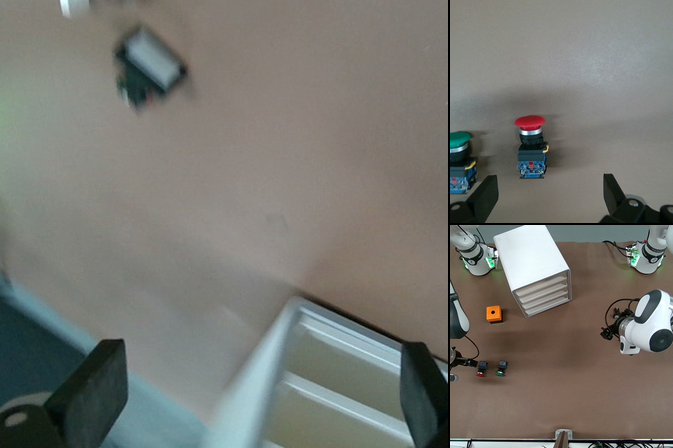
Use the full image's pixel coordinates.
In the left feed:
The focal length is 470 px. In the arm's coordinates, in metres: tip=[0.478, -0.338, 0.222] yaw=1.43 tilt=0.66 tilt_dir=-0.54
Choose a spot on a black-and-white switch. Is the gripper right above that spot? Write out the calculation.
Black-and-white switch: pixel (152, 65)
Spot straight below the gripper: (366, 82)
Error right in the image ≈ -0.159 m
Error up in the image ≈ 0.005 m
Image right, in the arm's axes = (cos(yaw), sin(yaw)) = (cos(1.43), sin(1.43)) = (0.140, 0.990)
Image up, in the arm's axes = (-sin(yaw), cos(yaw)) = (-0.990, 0.140)
Move = error right * image right + error up * image up = -0.159 * (0.140, 0.990) + 0.005 * (-0.990, 0.140) = (-0.027, -0.157) m
Goal = tip + move = (0.478, -0.338) + (-0.027, -0.157) = (0.451, -0.495) m
Length of the move = sqrt((-0.027)^2 + (-0.157)^2) = 0.159 m
Lined up (within 0.02 m)? 0.159 >= 0.02, so no
